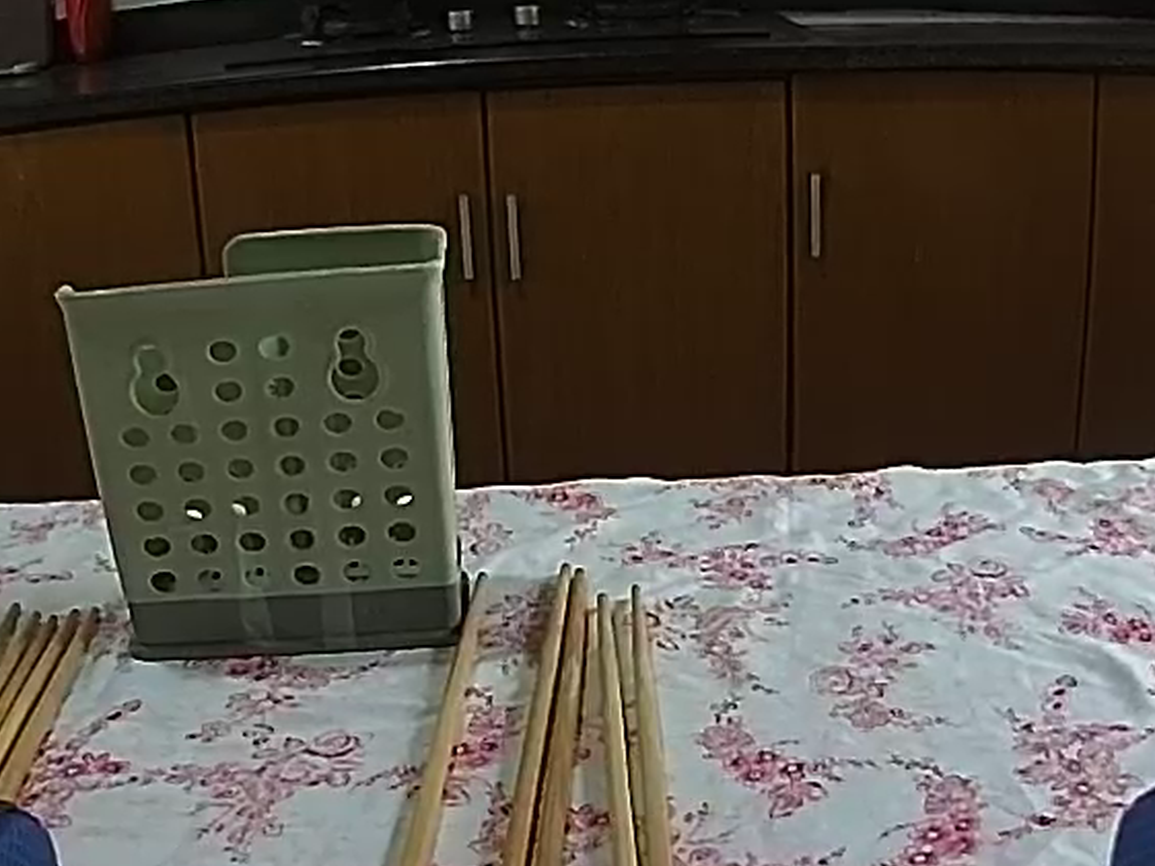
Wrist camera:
Edge to edge, the grey-green perforated utensil holder @ 264,408 spans 0.126 metres.
